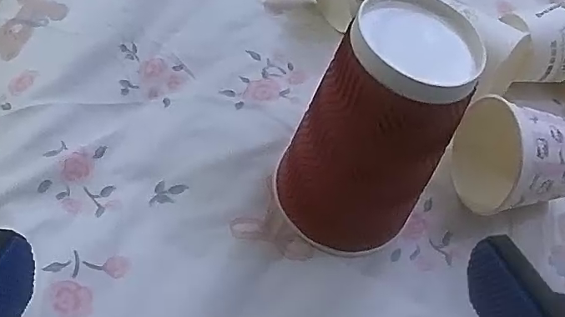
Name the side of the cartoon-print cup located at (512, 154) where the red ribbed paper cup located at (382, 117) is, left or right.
left
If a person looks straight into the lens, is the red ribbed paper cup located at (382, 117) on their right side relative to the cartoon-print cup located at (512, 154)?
yes
